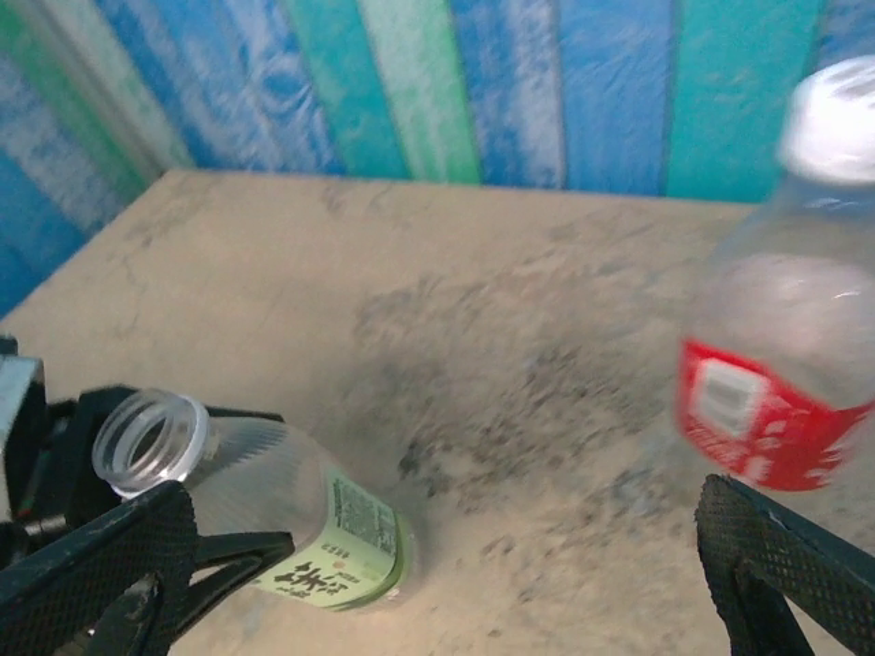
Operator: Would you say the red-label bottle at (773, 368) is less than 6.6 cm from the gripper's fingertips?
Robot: Nope.
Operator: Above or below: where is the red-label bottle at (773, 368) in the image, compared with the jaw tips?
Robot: Above.
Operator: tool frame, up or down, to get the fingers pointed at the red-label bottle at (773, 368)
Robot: Down.
